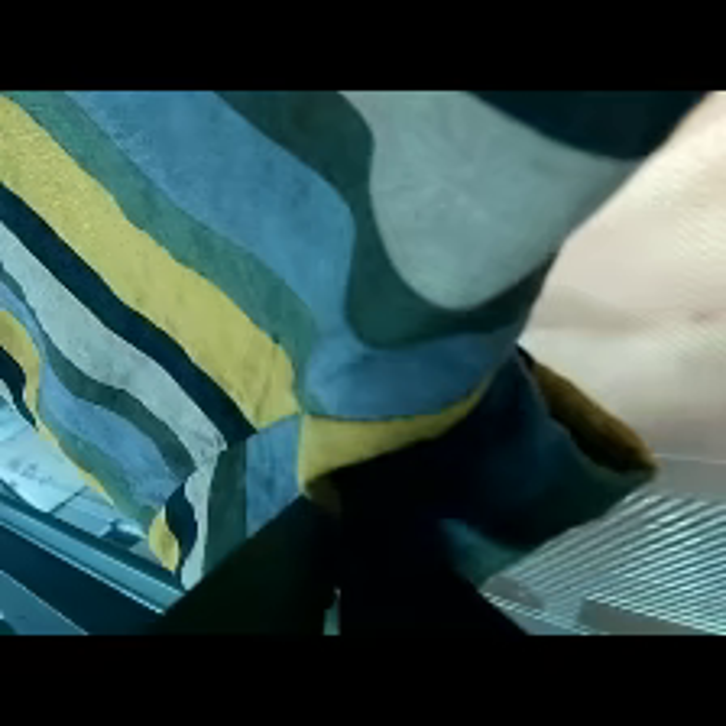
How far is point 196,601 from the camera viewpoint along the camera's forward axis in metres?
0.10
